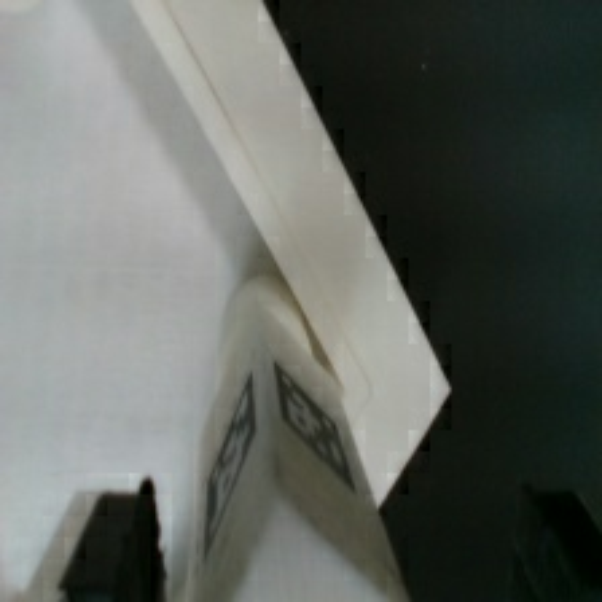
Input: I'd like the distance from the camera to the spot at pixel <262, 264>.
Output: Approximately 15.8 cm.
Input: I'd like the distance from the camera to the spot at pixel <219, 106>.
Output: Approximately 12.4 cm.
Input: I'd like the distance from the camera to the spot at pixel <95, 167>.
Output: Approximately 14.6 cm.
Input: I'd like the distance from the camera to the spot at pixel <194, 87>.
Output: Approximately 12.2 cm.
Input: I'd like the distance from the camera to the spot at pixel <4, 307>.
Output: Approximately 14.9 cm.
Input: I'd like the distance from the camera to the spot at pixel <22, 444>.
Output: Approximately 15.7 cm.
